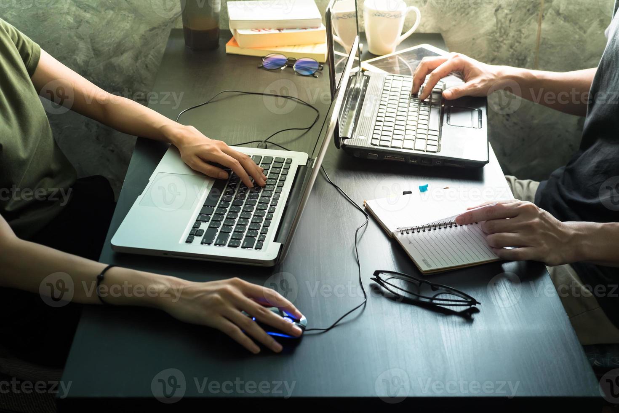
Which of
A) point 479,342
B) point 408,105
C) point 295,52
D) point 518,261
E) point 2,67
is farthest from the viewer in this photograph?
point 295,52

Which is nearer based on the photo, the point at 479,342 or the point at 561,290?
the point at 479,342

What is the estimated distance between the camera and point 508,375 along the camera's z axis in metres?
0.65

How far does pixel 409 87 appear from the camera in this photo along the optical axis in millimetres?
1252

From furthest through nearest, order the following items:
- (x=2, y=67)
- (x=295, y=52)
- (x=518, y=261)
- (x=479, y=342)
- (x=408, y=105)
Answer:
1. (x=295, y=52)
2. (x=408, y=105)
3. (x=2, y=67)
4. (x=518, y=261)
5. (x=479, y=342)

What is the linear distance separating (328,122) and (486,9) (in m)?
0.84

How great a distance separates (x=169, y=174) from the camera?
97 centimetres

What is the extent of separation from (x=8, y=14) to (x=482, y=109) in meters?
1.36

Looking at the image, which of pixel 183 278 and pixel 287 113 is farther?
pixel 287 113

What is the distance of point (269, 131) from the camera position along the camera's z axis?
3.72 feet

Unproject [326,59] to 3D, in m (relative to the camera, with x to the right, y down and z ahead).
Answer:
(0.05, -0.41, 1.41)

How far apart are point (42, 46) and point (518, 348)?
1.57m

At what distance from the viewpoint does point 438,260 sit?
0.81 meters

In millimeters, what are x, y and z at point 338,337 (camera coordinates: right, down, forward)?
(40, 183, 701)

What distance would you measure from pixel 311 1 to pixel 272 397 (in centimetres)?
124

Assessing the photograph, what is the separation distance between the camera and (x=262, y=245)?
0.81 meters

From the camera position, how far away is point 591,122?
116 centimetres

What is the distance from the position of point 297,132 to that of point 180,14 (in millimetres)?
725

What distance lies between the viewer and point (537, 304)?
0.75m

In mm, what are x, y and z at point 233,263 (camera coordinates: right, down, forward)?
(-121, 91, 800)

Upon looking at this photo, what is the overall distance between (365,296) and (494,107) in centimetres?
123

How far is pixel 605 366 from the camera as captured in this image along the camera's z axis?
38.1 inches
